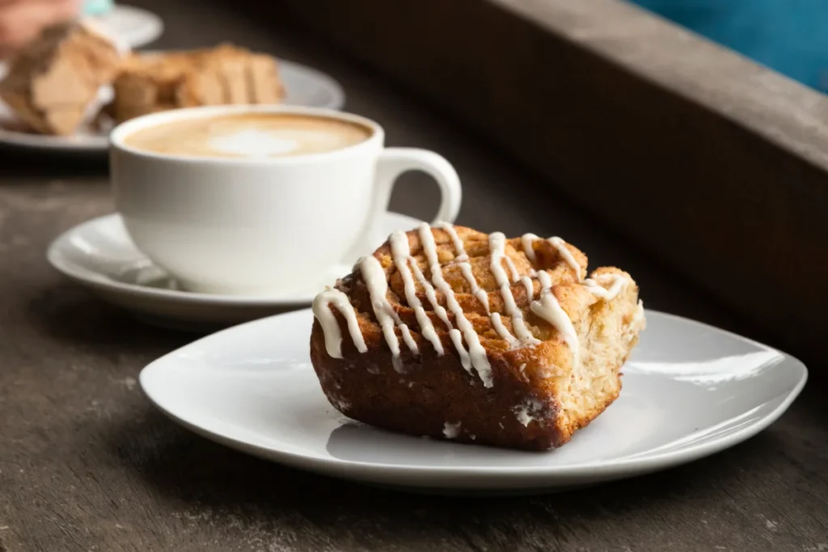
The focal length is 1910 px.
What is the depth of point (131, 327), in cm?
70.5
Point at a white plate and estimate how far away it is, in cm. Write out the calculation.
Position in the image: (627, 439)
Edge pixels: (149, 399), (781, 409)
Size in pixels = √((781 - 149)² + (409 - 399)²) = 632 px
True size ≈ 19.0 cm
Distance from the camera = focal length · true size / size in pixels = 1910 · 19.0 / 632 = 57.4 cm
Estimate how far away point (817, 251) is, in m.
0.661
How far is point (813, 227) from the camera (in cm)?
66.2
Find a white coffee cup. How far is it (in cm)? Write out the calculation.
Position in the image: (262, 205)
Edge pixels: (117, 210), (460, 195)
Size in pixels = √((460 - 117)² + (210 - 195)²) = 343 px
True size ≈ 12.5 cm
Distance from the camera = focal length · true size / size in pixels = 1910 · 12.5 / 343 = 69.6 cm
